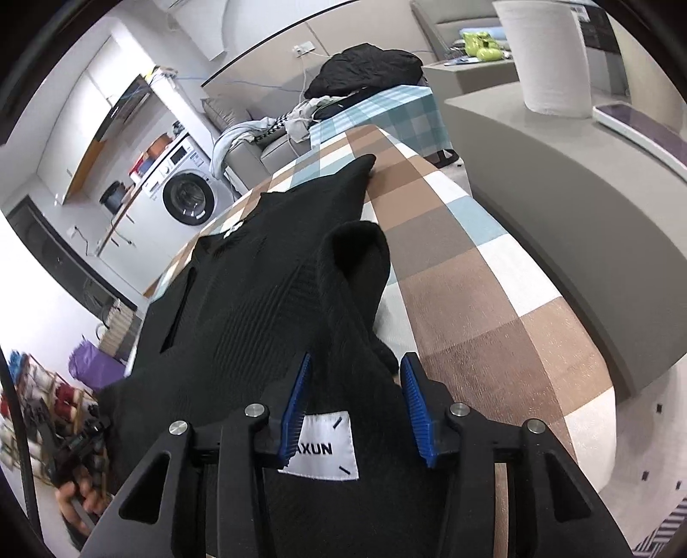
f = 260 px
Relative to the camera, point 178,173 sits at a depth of one hundred fifty-eight centimetres.
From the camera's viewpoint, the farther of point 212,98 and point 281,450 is point 212,98.
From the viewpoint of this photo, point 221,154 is one hundred forty-four centimetres away.
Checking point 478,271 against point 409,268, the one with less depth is point 478,271.
